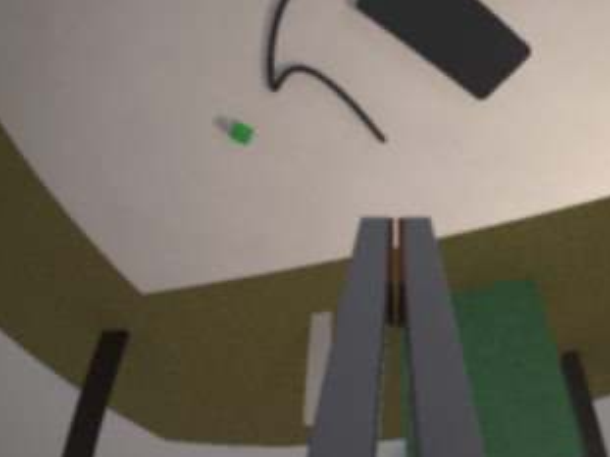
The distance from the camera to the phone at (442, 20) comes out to 0.297 m.
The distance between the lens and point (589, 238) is 1.710 m.
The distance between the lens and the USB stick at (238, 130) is 0.403 m.
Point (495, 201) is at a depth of 0.436 m.
